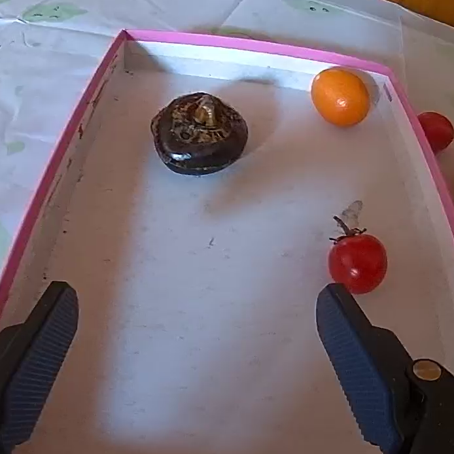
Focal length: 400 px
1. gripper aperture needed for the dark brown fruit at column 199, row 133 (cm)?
4.5 cm
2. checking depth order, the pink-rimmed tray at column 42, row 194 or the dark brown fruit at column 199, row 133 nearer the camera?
the pink-rimmed tray
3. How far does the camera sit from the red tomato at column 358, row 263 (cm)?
15.1 cm
